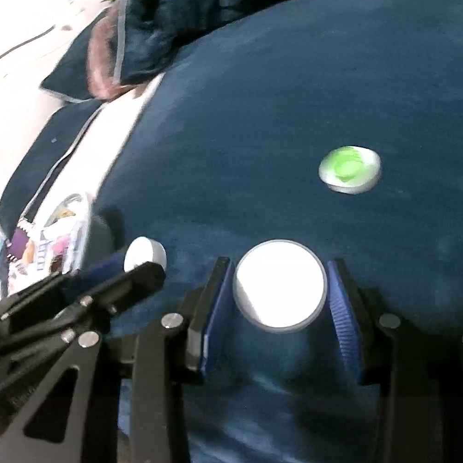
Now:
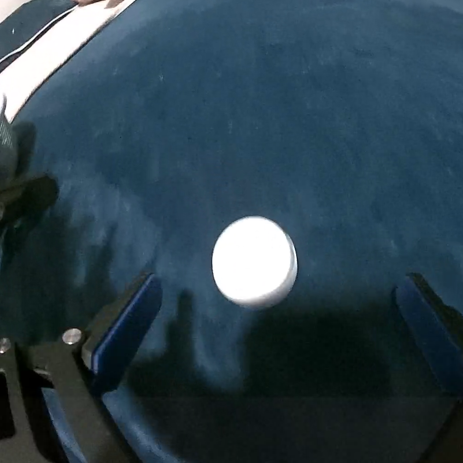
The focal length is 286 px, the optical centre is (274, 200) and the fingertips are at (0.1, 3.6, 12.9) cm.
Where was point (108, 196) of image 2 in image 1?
[203, 232]
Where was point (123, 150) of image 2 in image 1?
[201, 201]
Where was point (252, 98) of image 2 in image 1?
[285, 133]
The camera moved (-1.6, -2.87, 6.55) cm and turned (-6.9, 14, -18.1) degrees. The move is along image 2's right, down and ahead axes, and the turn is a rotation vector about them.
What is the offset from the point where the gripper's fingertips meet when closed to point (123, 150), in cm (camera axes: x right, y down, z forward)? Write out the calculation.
In image 1: (201, 201)
Lens distortion: too large to triangulate
Estimated depth ≈ 20.3 cm
Right of the camera ≈ -12.1 cm
Down from the camera ≈ -4.0 cm
Offset = (right, down, depth) - fingertips = (-12.1, -4.0, 20.3) - (0.1, 3.6, 12.9) = (-12.2, -7.6, 7.4) cm
Between the fingers? no
